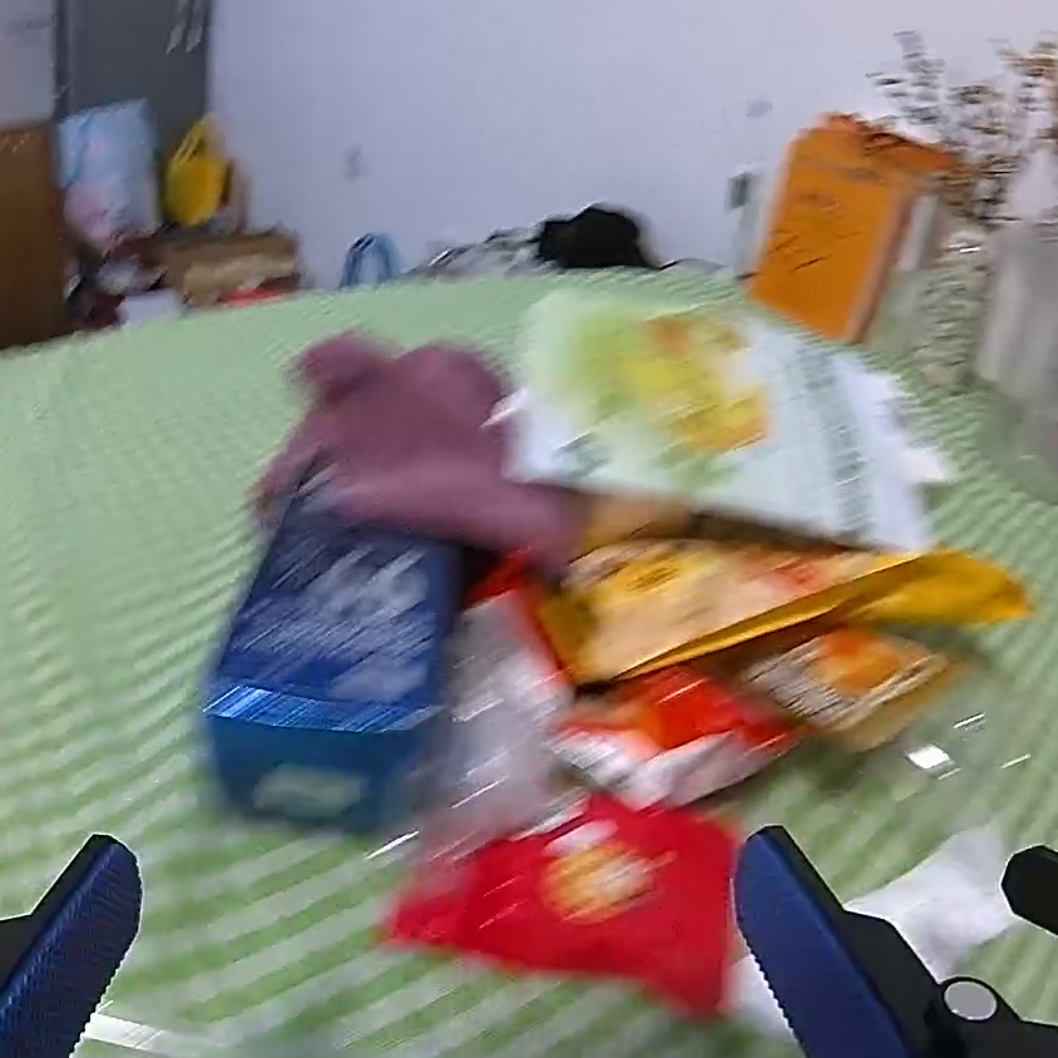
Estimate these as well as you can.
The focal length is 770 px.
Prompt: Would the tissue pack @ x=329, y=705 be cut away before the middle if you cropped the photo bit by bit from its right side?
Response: no

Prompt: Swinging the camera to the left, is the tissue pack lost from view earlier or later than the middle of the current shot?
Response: later

